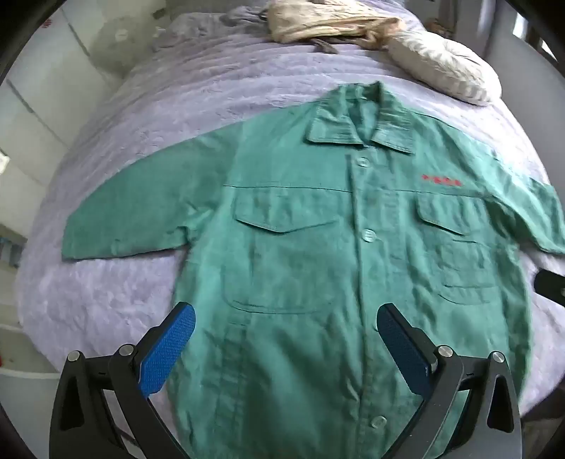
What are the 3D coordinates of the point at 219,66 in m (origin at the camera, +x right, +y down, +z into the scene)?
(-0.226, -0.605, 0.545)

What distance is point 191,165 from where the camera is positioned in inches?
12.84

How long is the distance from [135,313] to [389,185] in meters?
0.40

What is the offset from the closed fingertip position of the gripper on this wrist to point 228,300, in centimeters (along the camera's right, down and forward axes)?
(-6.4, 3.3, 10.6)

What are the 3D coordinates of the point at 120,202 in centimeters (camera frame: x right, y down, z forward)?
(-31.4, -7.5, 32.6)

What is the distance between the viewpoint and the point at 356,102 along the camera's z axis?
0.33m

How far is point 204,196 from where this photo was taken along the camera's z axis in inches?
11.67

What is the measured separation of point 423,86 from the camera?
0.38m

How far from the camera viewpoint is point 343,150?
11.87 inches

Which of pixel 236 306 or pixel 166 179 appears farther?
pixel 166 179

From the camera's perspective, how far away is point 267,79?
0.48 meters

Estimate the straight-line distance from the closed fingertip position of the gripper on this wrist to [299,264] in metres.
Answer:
0.12

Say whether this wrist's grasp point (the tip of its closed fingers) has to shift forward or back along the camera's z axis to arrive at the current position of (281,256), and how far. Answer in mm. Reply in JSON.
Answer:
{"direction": "forward", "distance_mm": 123}

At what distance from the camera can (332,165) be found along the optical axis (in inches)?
11.62

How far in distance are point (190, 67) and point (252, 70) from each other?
309 millimetres

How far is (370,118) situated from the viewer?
308 millimetres

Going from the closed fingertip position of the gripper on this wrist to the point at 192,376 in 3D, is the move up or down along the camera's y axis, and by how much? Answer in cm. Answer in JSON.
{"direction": "down", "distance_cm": 11.8}

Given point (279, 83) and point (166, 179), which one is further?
point (279, 83)

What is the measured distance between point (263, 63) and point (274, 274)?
0.67 meters

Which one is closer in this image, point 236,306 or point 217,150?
point 236,306

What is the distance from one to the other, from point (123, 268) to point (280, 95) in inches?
19.49

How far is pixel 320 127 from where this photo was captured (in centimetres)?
32.2

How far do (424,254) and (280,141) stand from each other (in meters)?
0.27

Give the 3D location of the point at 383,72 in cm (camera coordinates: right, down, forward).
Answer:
(26.9, -46.2, 41.8)

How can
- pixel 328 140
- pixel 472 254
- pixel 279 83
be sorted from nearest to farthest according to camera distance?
pixel 472 254
pixel 328 140
pixel 279 83

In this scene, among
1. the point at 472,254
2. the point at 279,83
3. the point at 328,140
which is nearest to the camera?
the point at 472,254

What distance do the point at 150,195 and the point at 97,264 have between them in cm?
17.3
